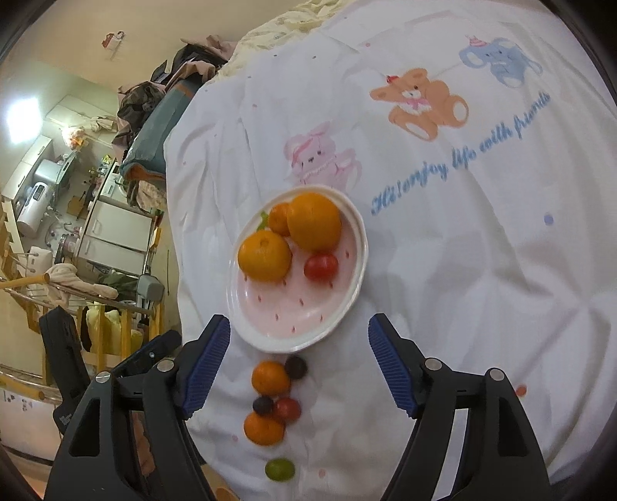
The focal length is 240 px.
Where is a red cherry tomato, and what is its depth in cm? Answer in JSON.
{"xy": [321, 267], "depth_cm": 23.4}
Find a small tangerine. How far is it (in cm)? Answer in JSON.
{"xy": [278, 219], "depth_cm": 27.7}
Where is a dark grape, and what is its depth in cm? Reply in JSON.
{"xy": [296, 367], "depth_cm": 22.5}
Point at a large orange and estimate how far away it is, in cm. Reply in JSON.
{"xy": [314, 222], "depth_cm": 22.3}
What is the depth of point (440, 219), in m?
0.176
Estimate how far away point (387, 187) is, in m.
0.222
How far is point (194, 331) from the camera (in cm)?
33.4
